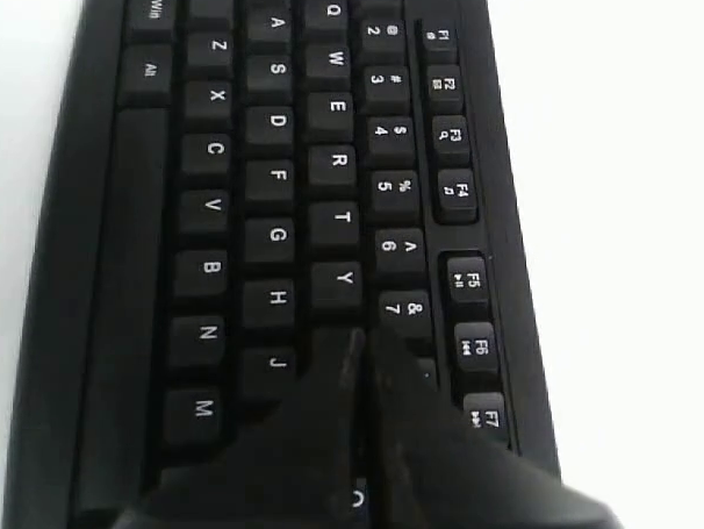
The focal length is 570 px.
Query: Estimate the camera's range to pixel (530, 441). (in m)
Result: 0.153 meters
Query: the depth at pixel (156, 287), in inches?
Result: 6.3 inches
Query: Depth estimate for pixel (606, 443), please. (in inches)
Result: 6.9 inches
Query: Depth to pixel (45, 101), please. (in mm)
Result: 192 millimeters
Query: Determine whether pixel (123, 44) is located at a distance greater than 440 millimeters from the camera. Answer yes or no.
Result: No
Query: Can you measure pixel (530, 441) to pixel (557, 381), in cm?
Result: 3.2 centimeters
